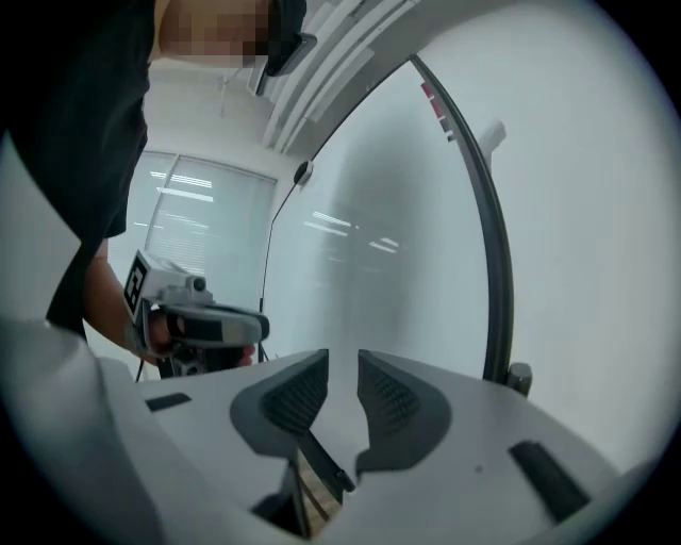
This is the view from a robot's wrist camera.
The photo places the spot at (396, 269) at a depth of 0.19 m.
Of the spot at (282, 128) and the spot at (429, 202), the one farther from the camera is the spot at (282, 128).
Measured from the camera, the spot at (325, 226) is 0.38 m away.
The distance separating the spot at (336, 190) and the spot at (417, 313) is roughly 0.32 m.
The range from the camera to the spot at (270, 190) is 1.49 m.
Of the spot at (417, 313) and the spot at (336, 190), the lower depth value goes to the spot at (417, 313).
